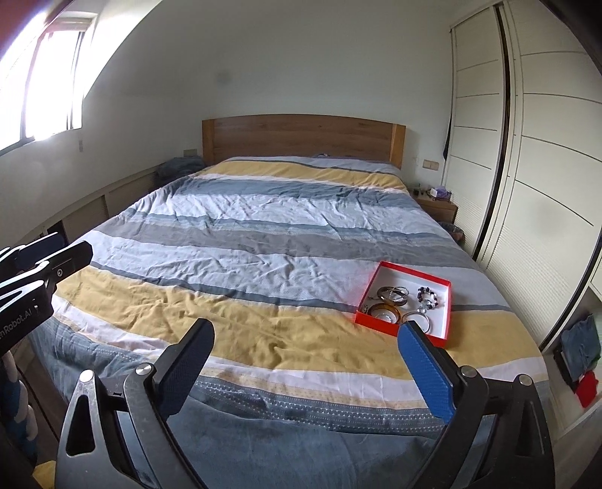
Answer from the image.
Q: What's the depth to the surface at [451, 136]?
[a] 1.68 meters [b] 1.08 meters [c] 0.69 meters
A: [a]
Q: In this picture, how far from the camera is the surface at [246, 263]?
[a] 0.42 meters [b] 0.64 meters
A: [b]
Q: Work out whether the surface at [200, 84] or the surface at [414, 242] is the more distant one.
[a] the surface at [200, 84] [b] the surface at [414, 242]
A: [a]
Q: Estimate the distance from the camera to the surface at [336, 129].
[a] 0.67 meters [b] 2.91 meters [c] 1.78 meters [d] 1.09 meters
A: [c]
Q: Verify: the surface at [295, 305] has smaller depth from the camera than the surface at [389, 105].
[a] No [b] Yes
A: [b]
